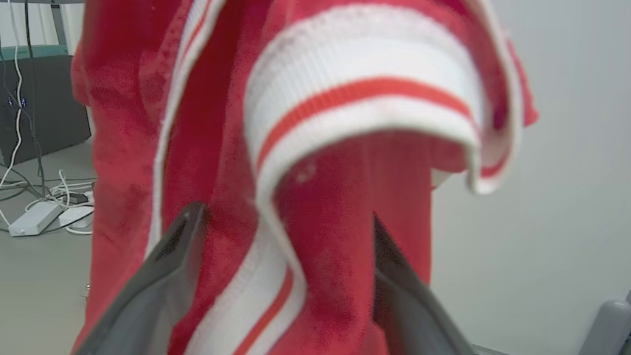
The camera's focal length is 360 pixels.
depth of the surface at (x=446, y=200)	60 cm
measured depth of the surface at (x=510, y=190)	57 cm
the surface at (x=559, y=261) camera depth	58 cm
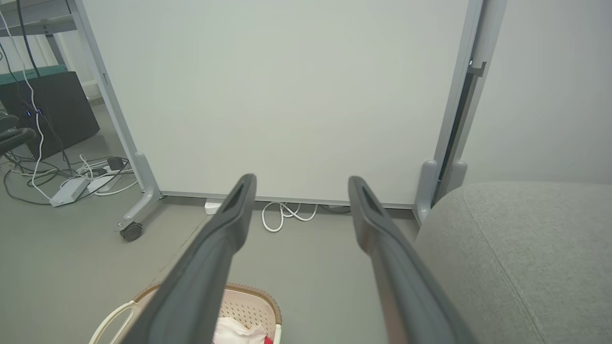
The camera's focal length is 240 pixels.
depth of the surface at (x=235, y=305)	47 cm
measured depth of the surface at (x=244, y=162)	77 cm
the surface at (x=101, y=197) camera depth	101 cm
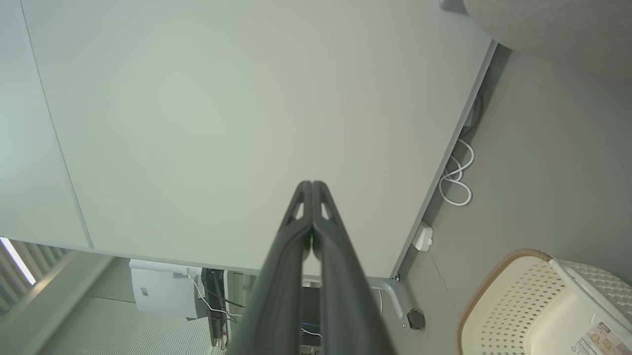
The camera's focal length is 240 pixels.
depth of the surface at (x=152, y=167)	72 cm
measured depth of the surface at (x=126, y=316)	226 cm
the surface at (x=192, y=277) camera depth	115 cm
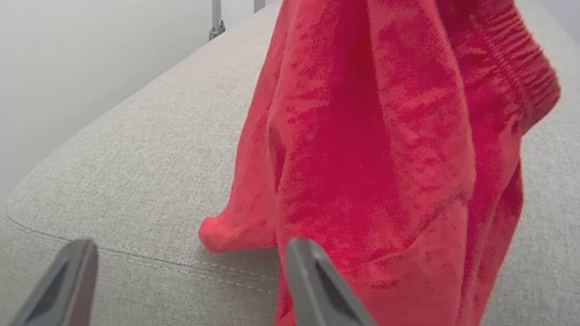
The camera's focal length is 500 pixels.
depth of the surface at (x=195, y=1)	135 cm
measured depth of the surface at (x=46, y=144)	81 cm
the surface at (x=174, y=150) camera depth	41 cm
